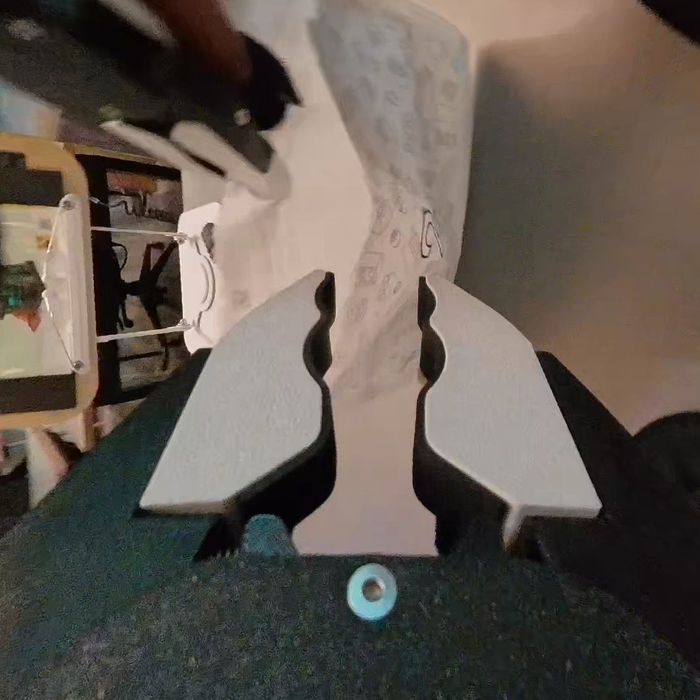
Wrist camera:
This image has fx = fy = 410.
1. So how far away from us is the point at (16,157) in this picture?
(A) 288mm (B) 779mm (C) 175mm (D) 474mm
D
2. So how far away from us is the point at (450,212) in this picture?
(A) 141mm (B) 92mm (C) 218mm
C
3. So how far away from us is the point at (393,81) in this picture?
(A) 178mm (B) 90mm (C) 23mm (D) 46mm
A
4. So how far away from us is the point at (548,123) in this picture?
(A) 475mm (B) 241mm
B
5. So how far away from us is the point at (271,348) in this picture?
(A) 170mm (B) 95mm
B
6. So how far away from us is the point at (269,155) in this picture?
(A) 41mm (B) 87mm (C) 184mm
C
